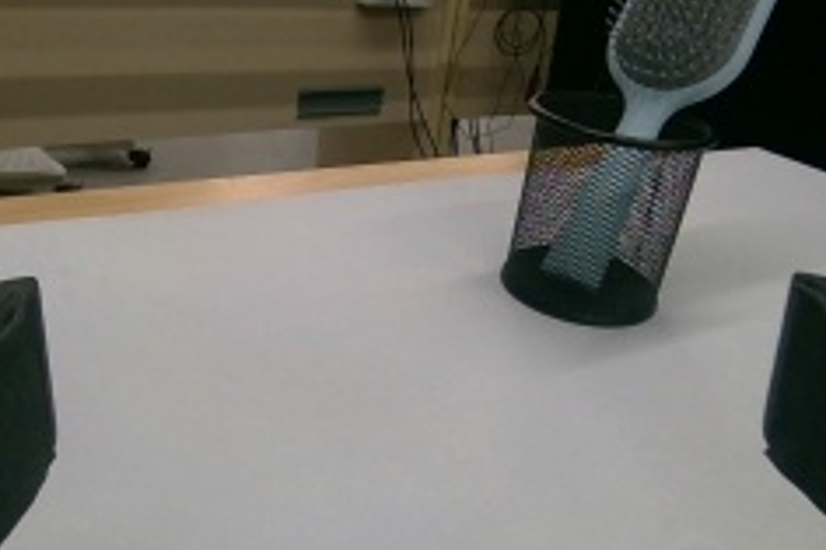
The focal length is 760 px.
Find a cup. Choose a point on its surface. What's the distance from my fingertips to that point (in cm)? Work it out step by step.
Where the fingertips would meet: pixel (391, 310), depth ≈ 11.4 cm
Cup: pixel (607, 183), depth ≈ 35.0 cm
Ahead = object depth − fingertip depth = 35.0 − 11.4 = 23.6 cm
Right of the fingertips ≈ 12.0 cm
Down from the fingertips ≈ -4.2 cm
Straight-line distance = √(ahead² + right² + down²) = √(23.6² + 12.0² + (-4.2)²) = 26.8 cm
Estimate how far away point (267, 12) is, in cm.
153.2
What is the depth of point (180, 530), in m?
0.239
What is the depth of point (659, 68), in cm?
38.0
